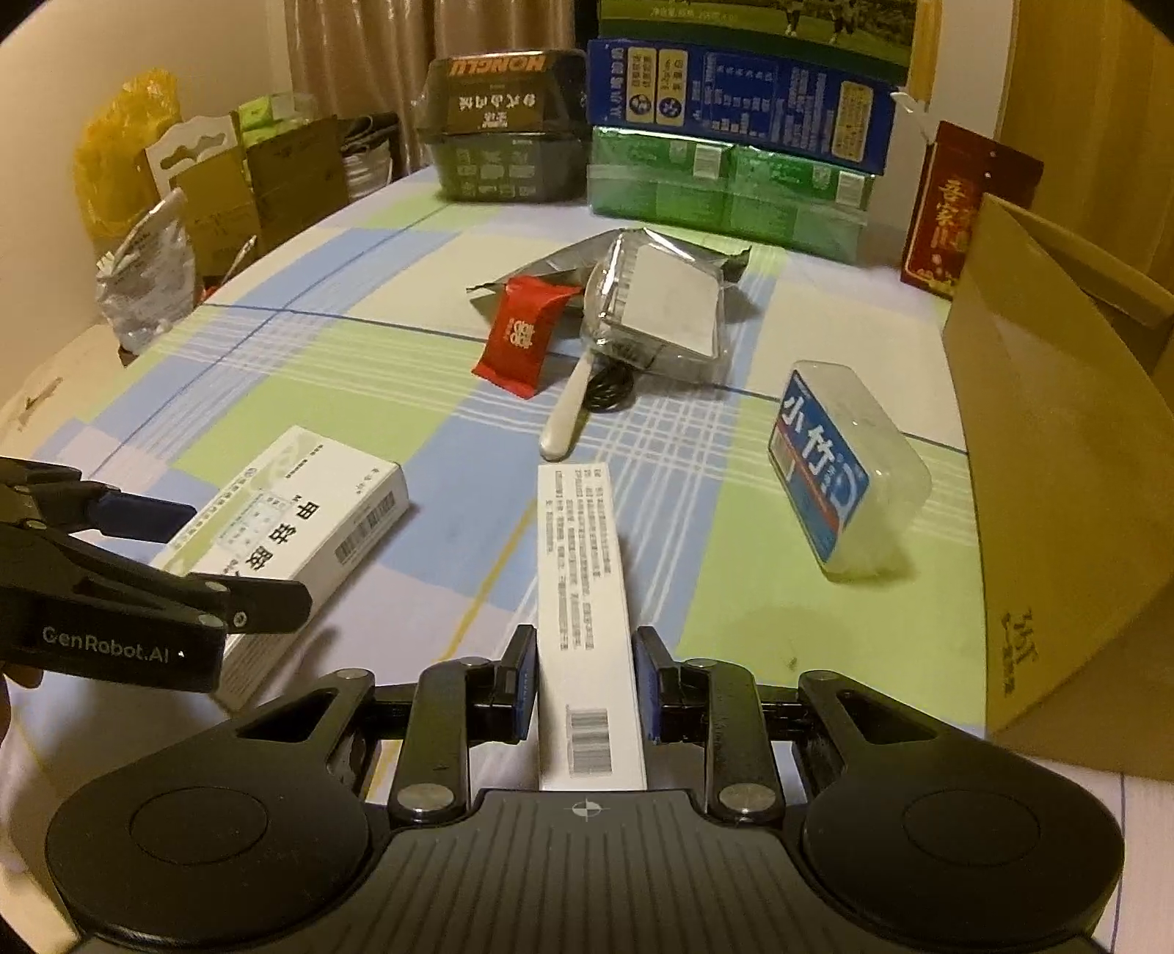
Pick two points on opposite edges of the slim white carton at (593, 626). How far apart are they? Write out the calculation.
Physical size ≈ 2.2 cm
Endpoints: (536, 627), (629, 626)
Apparent size = sqrt((629 - 536)^2 + (627 - 626)^2) = 93 px
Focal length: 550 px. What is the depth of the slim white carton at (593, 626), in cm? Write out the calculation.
Depth = focal length * physical size / apparent size = 550 * 2.2 / 93 = 13.0 cm
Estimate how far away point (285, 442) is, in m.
0.227
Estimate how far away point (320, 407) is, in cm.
28.8
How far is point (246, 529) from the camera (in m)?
0.191
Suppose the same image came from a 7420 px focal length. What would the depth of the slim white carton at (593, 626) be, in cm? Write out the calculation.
Depth = focal length * physical size / apparent size = 7420 * 2.2 / 93 = 175.5 cm
